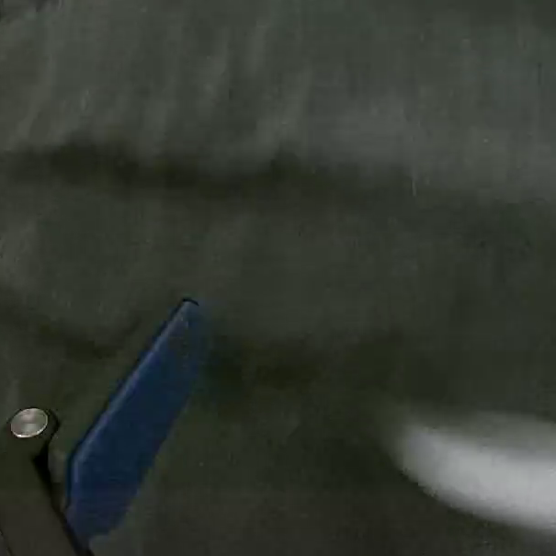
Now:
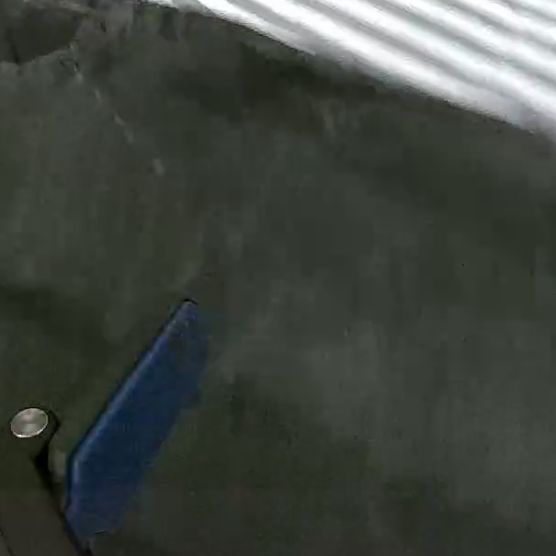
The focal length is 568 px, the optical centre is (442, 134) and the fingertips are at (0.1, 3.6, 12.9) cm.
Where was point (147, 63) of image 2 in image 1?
out of view
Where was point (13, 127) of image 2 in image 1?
[34, 57]
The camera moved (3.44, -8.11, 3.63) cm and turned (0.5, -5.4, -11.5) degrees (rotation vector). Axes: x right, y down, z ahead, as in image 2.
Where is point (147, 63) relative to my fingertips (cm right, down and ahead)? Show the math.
Same point in image 1: out of view, so can't triangulate
Depth ≈ 25.7 cm
Right of the camera ≈ -14.9 cm
Down from the camera ≈ -3.6 cm
Offset = (right, down, depth) − fingertips = (-14.9, -3.6, 25.7) − (0.1, 3.6, 12.9) = (-15.0, -7.2, 12.8) cm
Would the fingertips close on that exact spot? no
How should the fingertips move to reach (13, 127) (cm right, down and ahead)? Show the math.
Same point in image 1: (34, 57)
Lens distortion: too large to triangulate
Depth ≈ 23.8 cm
Right of the camera ≈ -22.8 cm
Down from the camera ≈ -0.4 cm
Offset = (right, down, depth) − fingertips = (-22.8, -0.4, 23.8) − (0.1, 3.6, 12.9) = (-22.9, -4.0, 10.9) cm
Would the fingertips close on that exact spot? no
